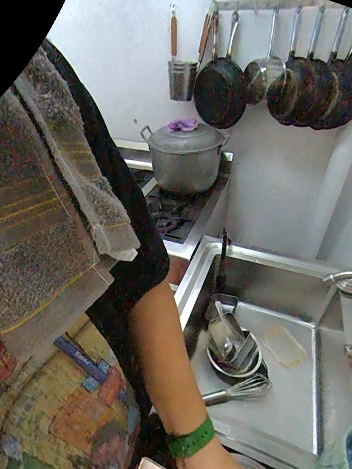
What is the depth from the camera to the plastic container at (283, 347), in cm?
93.0
